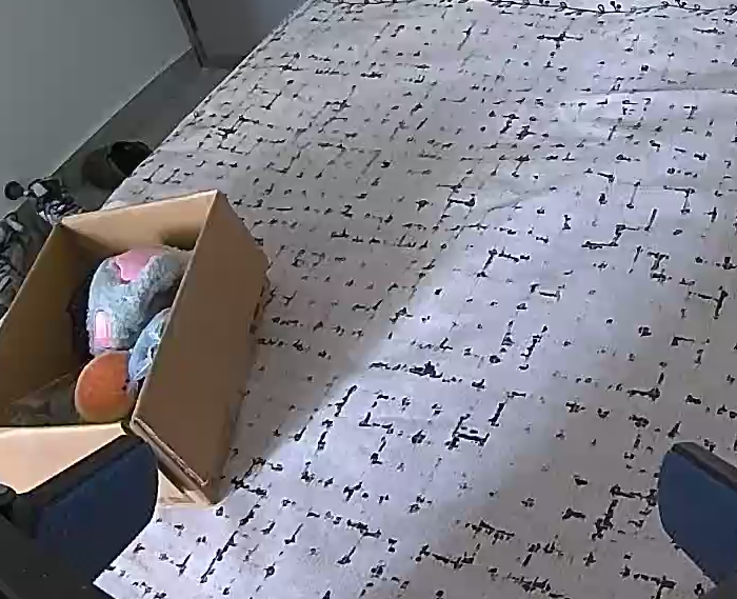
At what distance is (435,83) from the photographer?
738 mm

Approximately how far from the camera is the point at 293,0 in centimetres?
174.2

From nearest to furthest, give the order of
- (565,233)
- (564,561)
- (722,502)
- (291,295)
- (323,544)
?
(722,502) → (564,561) → (323,544) → (565,233) → (291,295)

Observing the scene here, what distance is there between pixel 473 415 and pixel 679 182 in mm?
237

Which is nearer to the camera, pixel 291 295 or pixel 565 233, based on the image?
pixel 565 233

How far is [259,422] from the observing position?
1.702ft

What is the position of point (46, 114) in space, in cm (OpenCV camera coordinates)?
(-74.8, -41.9, 167.6)

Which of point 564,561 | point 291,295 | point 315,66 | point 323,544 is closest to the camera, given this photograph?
point 564,561

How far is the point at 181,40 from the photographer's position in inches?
77.40

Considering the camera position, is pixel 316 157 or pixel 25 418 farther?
pixel 316 157

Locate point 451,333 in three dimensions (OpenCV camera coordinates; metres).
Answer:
(0.053, 0.022, 0.508)

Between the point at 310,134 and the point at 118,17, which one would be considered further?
the point at 118,17

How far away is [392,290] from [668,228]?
19.8cm

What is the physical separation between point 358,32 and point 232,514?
1.910 ft

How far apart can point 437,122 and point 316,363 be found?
0.274m

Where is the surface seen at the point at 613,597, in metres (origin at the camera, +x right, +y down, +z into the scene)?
(0.118, 0.147, 0.352)

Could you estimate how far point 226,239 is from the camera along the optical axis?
1.767 ft

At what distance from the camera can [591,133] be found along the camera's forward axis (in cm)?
61.1

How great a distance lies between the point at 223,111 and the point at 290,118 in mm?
92

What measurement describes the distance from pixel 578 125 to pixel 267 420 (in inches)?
13.72

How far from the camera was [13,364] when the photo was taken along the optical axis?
523 millimetres

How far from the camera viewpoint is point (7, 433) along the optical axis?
17.18 inches

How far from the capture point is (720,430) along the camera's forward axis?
0.399 metres
